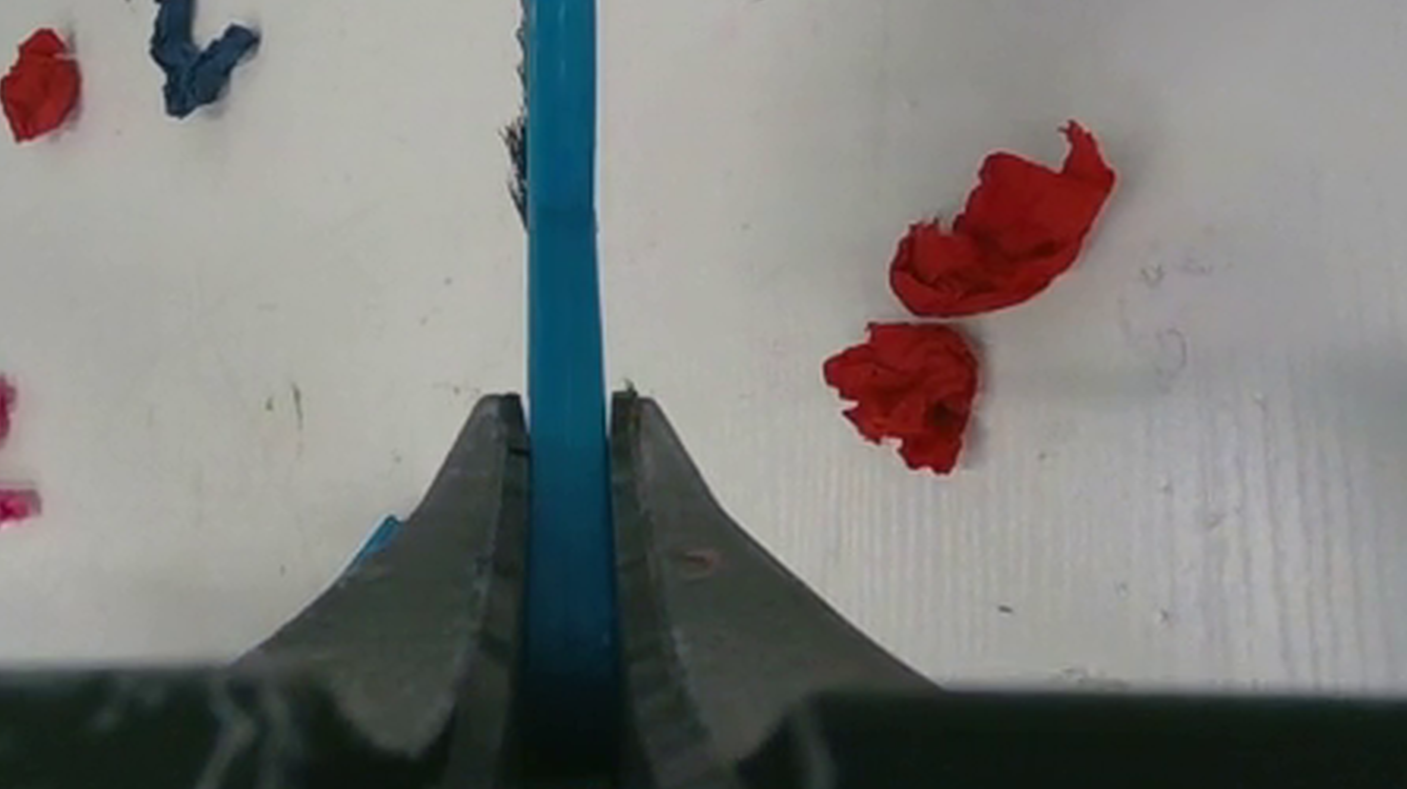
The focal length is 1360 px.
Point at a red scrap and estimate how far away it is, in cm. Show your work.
Location: (973, 266)
Endpoints: (917, 314), (1096, 150)
Apparent span = √((1096 − 917)² + (314 − 150)²) = 243 px
Actual span ≈ 5.7 cm
Depth = focal length × actual span / apparent span = 1360 × 5.7 / 243 = 31.9 cm
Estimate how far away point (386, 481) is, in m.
0.461
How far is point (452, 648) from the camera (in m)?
0.079
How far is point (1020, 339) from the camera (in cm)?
32.5
